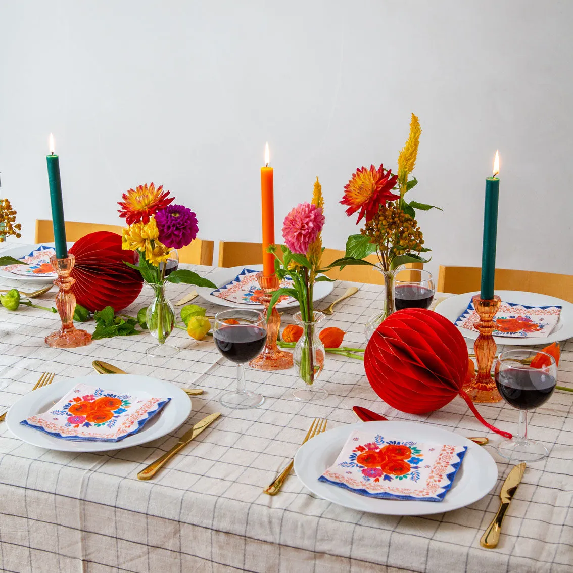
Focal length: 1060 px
* **the floral centerpiece arrangement near (387, 218) z distance from camera (meters):** 1.70
* **the folded napkin on plate near (97, 415) camera distance (meters):** 1.57
* **camera range to the orange taper candle near (268, 214) (meters):** 1.71
* **the folded napkin on plate near (97, 415) / the teal taper candle near (490, 232) distance (meters):** 0.65
